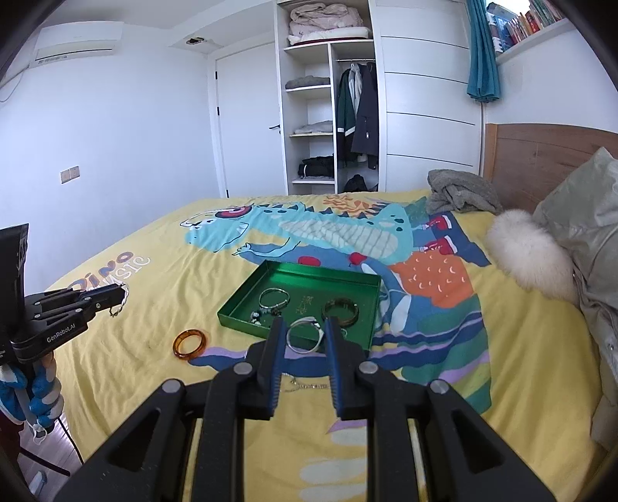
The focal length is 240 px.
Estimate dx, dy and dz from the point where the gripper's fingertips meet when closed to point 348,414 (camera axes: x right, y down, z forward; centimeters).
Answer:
(1.3, 1.4, -6.5)

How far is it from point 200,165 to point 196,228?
5.769ft

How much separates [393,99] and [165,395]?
5.625 feet

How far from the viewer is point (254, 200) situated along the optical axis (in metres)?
1.31

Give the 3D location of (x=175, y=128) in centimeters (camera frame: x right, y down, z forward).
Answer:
(-130.4, -131.0, 184.0)

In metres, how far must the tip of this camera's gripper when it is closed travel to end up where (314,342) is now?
0.27

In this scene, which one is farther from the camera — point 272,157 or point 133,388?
point 272,157

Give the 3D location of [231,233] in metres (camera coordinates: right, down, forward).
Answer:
(-0.281, -0.098, 0.862)

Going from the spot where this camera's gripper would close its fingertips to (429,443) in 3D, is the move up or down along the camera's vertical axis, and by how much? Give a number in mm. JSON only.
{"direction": "down", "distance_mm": 20}

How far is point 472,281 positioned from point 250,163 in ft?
8.10

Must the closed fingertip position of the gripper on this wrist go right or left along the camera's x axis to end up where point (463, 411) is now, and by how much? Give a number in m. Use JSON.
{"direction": "right", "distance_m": 0.048}

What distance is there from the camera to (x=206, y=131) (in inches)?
88.48

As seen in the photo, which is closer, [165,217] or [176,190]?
[165,217]

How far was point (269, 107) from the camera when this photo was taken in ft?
6.61

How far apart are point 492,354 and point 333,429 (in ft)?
0.84

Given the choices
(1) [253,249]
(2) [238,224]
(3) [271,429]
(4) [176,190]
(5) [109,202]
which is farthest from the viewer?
(4) [176,190]

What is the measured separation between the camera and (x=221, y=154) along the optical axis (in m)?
2.45

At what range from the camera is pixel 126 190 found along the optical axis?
1.52m

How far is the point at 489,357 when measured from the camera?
24.8cm

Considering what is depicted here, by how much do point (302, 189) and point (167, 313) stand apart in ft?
5.46

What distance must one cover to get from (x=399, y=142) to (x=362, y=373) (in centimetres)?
164.1

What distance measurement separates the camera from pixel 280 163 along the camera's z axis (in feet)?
7.51

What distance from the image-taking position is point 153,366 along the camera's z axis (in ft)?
1.18

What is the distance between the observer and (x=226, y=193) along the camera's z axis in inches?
105.80

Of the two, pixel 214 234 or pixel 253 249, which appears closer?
pixel 253 249

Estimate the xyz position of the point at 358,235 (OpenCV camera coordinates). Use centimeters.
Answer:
(17.5, -8.0, 77.4)

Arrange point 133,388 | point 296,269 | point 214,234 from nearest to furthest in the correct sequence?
point 133,388
point 296,269
point 214,234
